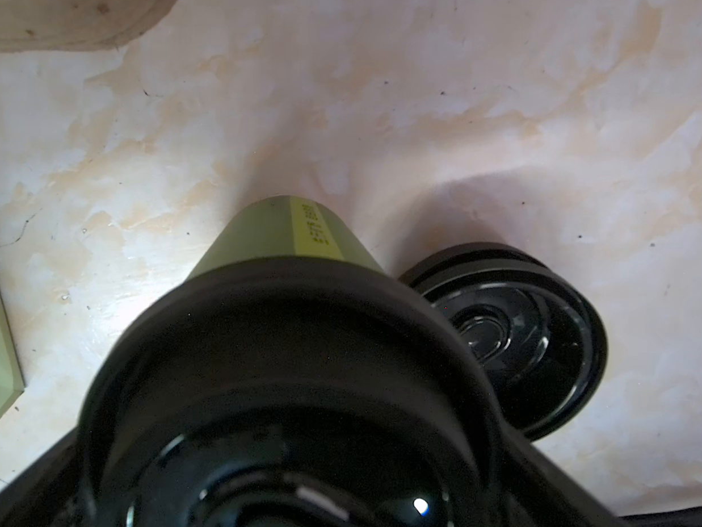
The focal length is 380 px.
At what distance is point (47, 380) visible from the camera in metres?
0.188

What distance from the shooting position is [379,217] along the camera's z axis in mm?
182

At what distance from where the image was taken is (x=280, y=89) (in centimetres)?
15.3

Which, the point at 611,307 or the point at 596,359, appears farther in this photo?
the point at 611,307

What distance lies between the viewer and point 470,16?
0.155 meters

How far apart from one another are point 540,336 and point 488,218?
0.054 meters

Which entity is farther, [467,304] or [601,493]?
[601,493]

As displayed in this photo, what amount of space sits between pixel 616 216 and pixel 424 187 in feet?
0.304

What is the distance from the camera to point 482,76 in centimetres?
16.5

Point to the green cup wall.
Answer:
[283,238]

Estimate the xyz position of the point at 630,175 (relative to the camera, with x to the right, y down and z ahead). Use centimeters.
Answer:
(12.4, -3.9, 19.4)

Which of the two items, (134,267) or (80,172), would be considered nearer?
(80,172)

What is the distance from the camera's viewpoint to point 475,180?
0.183 m

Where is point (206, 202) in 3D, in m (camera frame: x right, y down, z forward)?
(-0.067, -0.026, 0.166)

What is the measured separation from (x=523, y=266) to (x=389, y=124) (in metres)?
0.076

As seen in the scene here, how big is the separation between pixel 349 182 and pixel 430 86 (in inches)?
1.99

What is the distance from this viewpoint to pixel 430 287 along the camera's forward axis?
16.2 centimetres

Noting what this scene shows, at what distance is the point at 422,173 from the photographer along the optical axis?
177mm

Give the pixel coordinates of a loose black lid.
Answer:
(518, 332)
